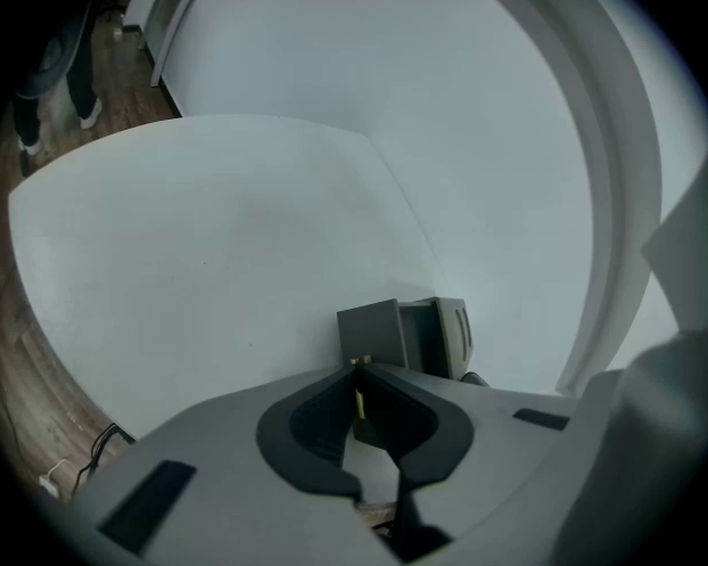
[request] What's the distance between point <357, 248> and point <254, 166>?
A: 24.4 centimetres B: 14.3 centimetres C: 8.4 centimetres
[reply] B
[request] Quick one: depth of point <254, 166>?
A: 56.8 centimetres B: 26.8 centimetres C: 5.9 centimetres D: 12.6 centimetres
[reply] D
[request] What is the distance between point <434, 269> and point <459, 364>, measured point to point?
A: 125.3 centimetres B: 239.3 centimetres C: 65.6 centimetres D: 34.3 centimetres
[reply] D
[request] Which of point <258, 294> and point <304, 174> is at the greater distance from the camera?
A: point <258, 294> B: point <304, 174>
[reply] B
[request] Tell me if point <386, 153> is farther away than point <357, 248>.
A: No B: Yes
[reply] B
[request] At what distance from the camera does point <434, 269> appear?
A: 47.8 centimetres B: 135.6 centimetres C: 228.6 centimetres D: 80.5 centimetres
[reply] A
